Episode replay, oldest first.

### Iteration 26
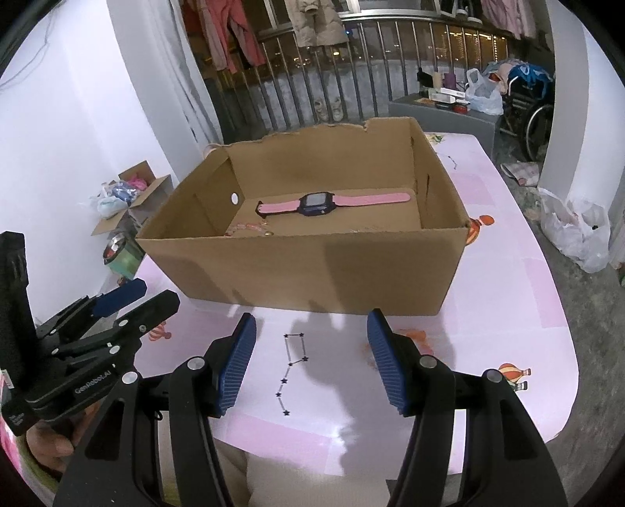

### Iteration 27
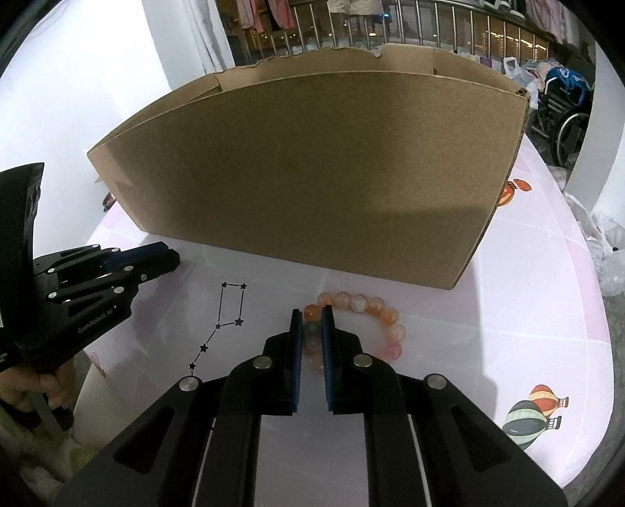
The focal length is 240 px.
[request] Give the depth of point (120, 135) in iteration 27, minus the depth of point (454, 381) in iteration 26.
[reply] 38 mm
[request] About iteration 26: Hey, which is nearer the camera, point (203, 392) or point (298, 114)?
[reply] point (203, 392)
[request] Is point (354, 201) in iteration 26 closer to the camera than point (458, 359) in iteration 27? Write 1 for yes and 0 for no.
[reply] 0
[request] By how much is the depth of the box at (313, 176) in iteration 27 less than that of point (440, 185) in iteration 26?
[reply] 78 mm
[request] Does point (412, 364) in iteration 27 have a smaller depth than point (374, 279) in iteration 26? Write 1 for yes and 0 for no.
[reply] 1
